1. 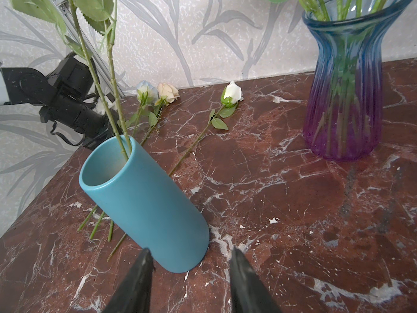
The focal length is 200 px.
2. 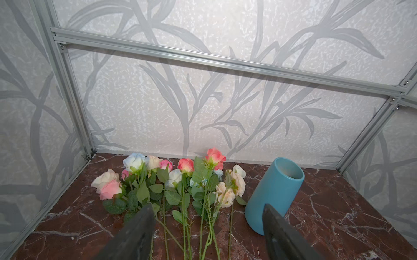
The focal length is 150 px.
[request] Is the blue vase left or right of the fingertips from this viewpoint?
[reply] right
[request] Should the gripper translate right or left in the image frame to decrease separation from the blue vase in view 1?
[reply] left
